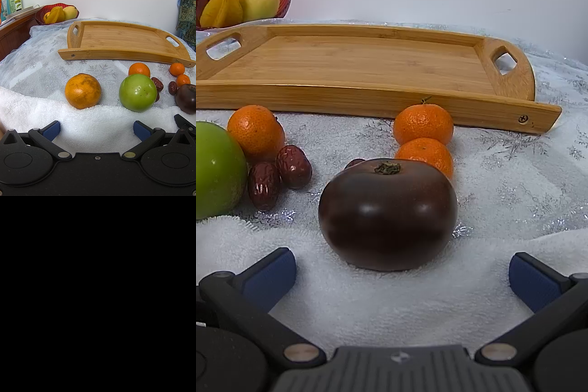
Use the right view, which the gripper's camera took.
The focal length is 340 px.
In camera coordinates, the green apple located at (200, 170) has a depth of 16 cm.
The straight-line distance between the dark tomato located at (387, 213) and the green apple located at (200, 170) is 10 cm.
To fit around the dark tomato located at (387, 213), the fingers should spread 6 cm.
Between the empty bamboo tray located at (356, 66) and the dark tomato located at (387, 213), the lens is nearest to the dark tomato.
